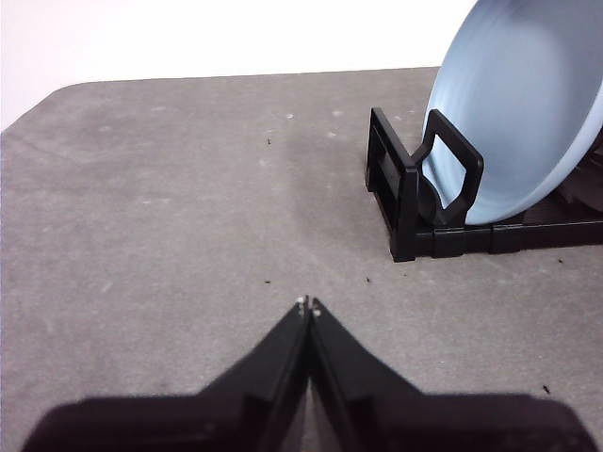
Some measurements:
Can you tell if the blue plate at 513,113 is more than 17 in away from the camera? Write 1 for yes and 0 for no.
0
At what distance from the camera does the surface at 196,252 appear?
13.0 in
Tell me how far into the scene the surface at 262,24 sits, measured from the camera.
26.8 in
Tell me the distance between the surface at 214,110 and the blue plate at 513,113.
15.1 in
